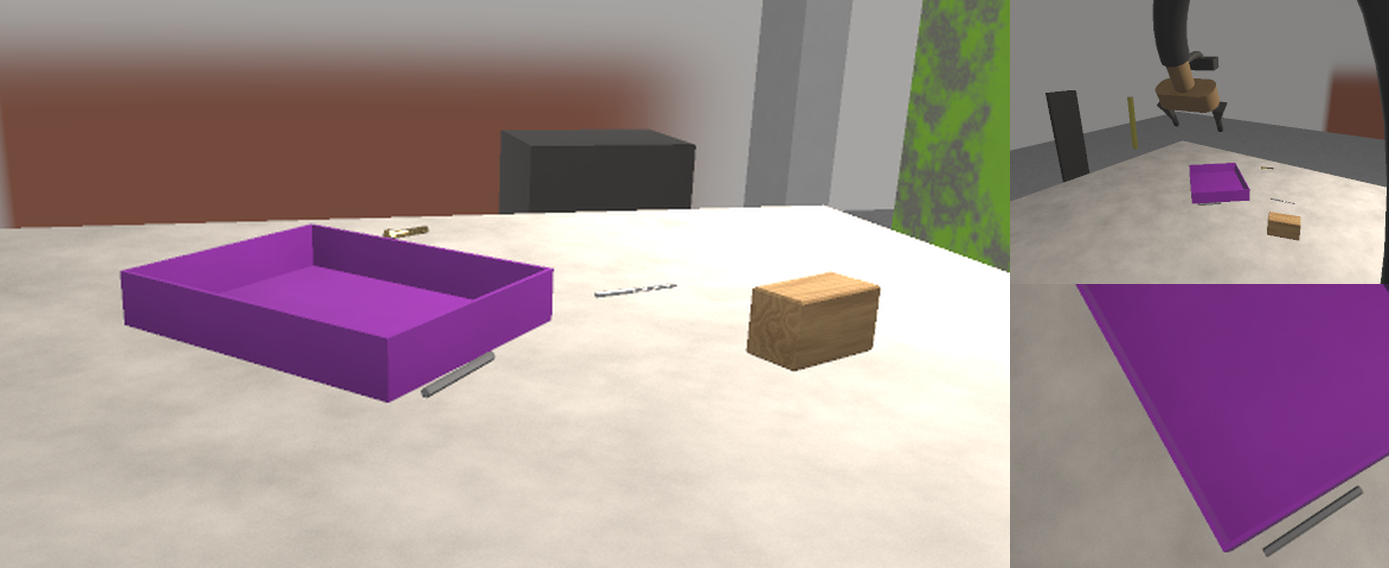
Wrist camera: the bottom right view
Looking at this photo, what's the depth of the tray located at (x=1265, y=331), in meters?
~0.339 metres.
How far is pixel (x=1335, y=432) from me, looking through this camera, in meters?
~0.322 metres.
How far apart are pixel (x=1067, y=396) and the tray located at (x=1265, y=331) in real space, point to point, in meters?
~0.115 metres.
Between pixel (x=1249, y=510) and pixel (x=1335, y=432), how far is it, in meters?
~0.061 metres.
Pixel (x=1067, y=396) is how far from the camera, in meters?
~0.353 metres.
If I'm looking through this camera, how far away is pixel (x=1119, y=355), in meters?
~0.320 metres.
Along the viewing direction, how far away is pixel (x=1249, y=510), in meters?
~0.322 metres.
